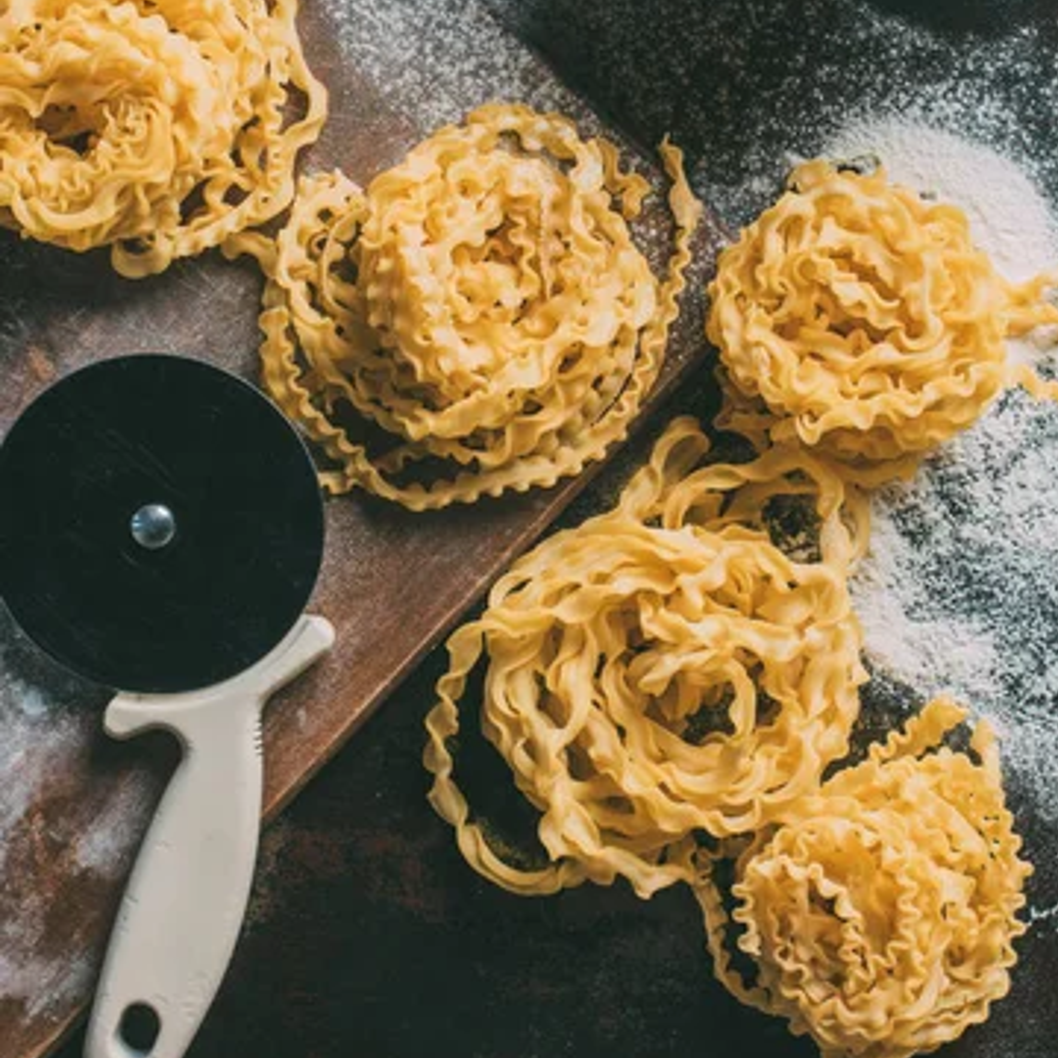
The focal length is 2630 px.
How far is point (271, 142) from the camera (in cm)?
64.6
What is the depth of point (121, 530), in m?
0.619
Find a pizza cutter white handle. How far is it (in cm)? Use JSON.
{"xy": [186, 874], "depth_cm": 63.8}
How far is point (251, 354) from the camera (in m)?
0.652
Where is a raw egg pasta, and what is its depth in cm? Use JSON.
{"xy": [662, 674], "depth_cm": 64.0}
